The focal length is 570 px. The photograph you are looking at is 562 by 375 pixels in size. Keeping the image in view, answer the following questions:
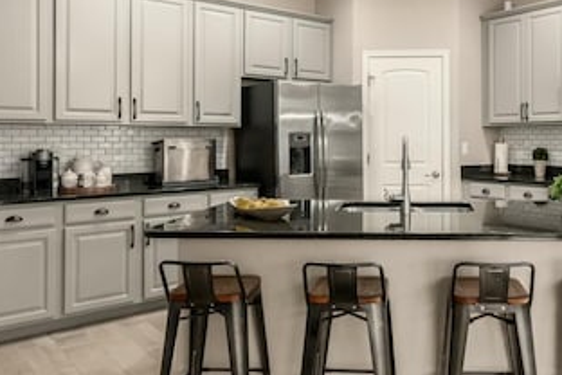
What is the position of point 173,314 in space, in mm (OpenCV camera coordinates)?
(-423, 521, 2600)

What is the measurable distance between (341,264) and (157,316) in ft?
8.21

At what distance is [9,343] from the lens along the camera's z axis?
4255 mm

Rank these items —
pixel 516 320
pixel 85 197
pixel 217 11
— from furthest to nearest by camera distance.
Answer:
pixel 217 11, pixel 85 197, pixel 516 320

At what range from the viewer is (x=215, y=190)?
493 cm

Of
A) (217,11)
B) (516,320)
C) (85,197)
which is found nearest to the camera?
(516,320)

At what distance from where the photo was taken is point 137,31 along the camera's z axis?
190 inches

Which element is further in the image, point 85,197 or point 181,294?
point 85,197

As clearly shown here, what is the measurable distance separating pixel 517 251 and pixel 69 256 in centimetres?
310

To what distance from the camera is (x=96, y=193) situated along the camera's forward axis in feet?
14.7

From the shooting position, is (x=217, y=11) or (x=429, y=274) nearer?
(x=429, y=274)

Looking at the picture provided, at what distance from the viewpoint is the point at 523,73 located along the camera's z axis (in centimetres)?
510

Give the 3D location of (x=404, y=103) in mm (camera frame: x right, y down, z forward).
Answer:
(1212, -817, 5421)

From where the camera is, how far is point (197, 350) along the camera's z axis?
2824 mm

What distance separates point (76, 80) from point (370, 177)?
2646 millimetres

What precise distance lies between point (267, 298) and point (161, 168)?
8.14 ft

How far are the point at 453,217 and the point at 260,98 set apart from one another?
2.79m

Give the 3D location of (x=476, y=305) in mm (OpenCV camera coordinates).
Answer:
(799, 482, 2277)

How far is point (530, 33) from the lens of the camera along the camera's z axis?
499 cm

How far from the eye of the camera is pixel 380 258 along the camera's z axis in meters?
2.72

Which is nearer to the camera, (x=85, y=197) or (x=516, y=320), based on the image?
(x=516, y=320)

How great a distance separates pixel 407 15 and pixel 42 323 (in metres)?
3.92

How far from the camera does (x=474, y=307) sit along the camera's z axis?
2.30m
